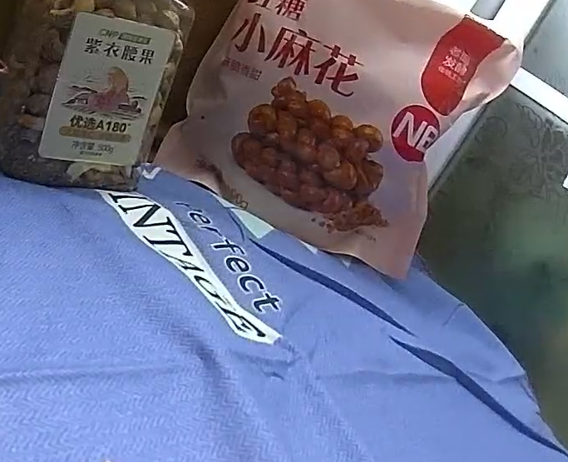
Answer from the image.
What's the range from the camera to the nut jar at pixel x=93, y=66 (centimetres)? No need to be exact.
33cm
Depth to the spot at pixel x=36, y=444, please. [centimetres] No need to be exact.
16cm
Of the spot at pixel x=381, y=446 and the spot at pixel x=80, y=374, which one is farther from the camera?
The spot at pixel x=381, y=446
What's the range from the camera to the spot at pixel x=533, y=109 (centimetres)? No need to be exact.
61cm
Figure out whether the spot at pixel x=248, y=89 or the spot at pixel x=139, y=305 is nearer the camera.
The spot at pixel x=139, y=305
For this image, determine the depth of the spot at pixel x=61, y=252. [centimetres] No need to be exact.
27cm
